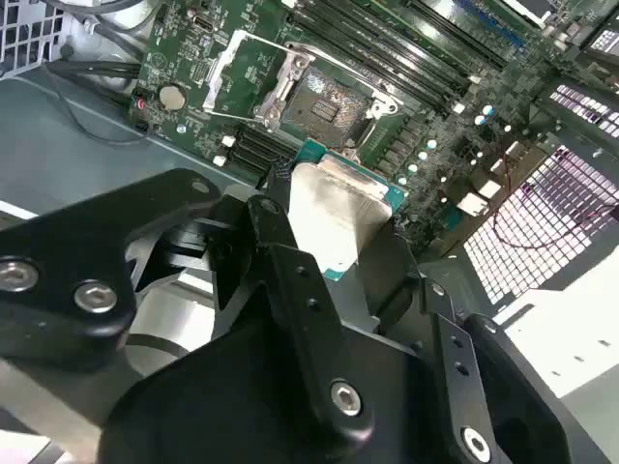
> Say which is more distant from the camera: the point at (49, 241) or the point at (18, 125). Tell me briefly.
The point at (18, 125).
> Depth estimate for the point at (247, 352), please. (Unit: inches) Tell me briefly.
The point at (247, 352) sits about 2.8 inches away.
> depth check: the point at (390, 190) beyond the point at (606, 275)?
nope
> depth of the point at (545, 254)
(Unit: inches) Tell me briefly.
10.3 inches or so.
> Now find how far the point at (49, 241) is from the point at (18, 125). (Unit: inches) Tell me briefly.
They're about 10.0 inches apart.
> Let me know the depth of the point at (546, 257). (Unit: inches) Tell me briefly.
Roughly 10.2 inches from the viewpoint.
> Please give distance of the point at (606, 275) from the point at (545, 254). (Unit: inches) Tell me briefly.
Best guess: 1.9 inches.
